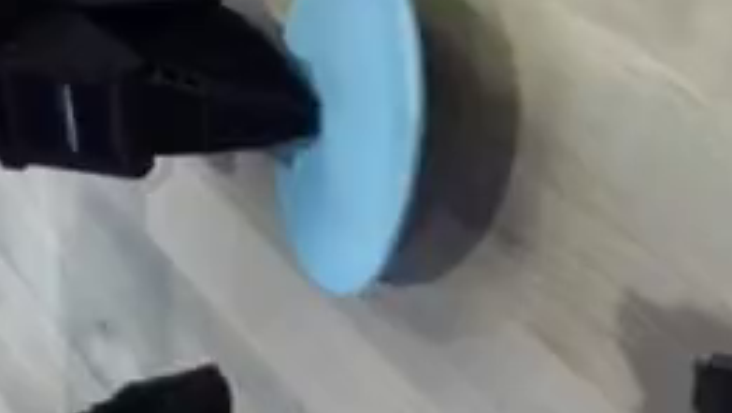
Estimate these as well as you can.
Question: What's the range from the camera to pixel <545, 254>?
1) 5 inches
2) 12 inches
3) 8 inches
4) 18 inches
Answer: 2)

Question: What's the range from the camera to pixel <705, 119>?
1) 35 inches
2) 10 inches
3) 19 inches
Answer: 2)

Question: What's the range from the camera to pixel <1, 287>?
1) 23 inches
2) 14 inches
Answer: 1)

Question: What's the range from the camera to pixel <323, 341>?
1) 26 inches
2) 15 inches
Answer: 2)

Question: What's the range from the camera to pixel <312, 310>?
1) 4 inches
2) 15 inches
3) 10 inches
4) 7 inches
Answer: 2)

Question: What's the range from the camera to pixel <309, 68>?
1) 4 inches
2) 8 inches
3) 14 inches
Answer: 3)

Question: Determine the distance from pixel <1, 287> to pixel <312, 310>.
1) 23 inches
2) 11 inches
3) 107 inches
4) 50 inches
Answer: 2)

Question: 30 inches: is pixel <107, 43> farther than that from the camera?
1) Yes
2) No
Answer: 2)

